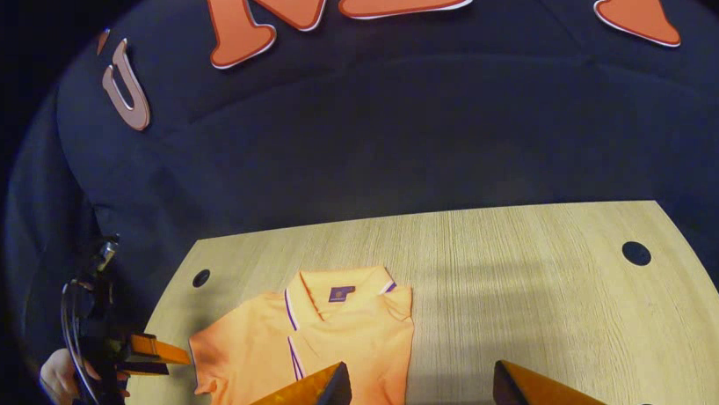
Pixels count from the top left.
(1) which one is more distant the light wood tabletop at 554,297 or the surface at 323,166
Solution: The surface at 323,166 lies farther out.
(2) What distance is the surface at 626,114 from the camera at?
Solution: Estimated at 25.2 cm.
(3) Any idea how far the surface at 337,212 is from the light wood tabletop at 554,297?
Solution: Estimated: 41.2 cm.
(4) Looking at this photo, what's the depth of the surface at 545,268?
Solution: That's 31.9 cm.
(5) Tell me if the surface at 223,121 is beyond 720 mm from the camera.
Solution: No
